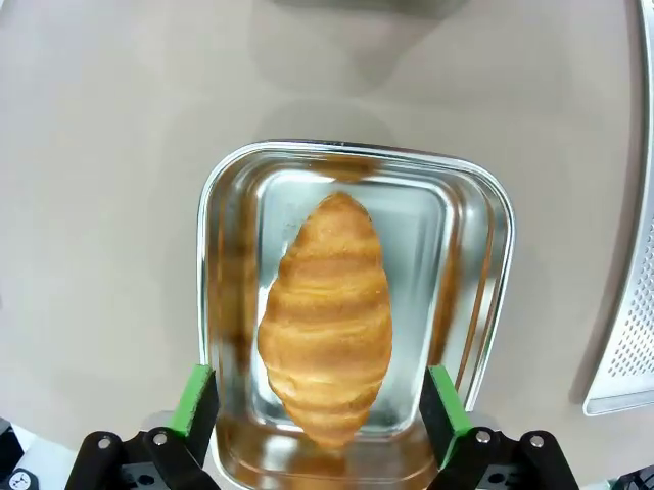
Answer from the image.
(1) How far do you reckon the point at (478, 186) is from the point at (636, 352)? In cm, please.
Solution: 22.0
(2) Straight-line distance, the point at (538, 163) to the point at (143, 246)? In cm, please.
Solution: 23.2
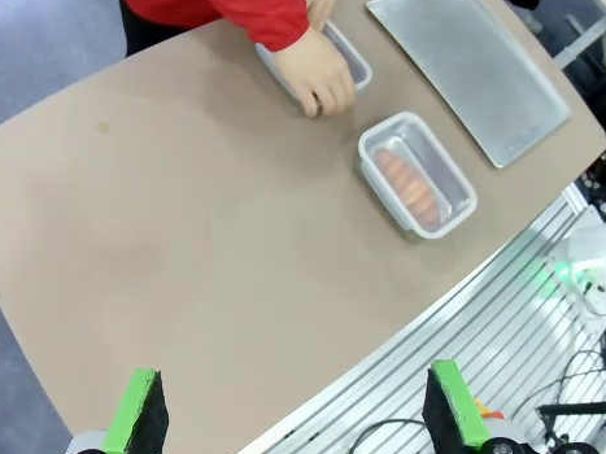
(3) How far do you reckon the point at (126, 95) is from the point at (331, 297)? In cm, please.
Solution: 44.1
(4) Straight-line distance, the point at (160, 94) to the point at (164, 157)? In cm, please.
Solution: 11.3
